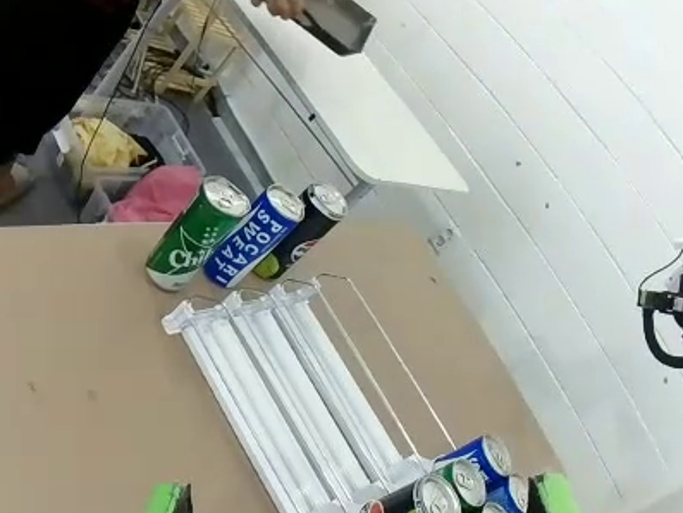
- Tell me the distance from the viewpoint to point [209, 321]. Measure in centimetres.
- About 65.4 centimetres from the camera.
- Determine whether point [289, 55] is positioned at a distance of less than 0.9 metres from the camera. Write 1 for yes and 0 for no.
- 0
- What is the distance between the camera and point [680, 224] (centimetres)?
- About 174.5 centimetres.
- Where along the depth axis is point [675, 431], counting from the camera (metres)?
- 1.724 metres.
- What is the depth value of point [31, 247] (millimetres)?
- 552 millimetres, roughly.
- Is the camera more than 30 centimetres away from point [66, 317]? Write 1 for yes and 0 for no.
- 1
